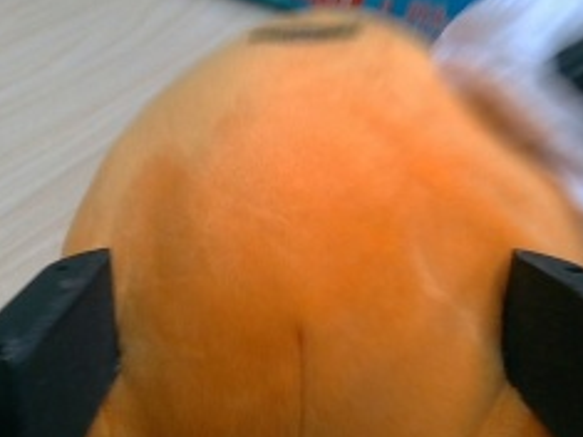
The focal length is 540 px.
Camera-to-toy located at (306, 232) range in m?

about 0.086 metres

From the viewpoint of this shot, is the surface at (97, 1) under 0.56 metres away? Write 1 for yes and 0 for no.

1

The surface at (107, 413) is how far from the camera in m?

about 0.086 metres

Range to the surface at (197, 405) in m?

about 0.083 metres

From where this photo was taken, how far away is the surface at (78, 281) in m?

about 0.079 metres

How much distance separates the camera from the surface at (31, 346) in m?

about 0.062 metres

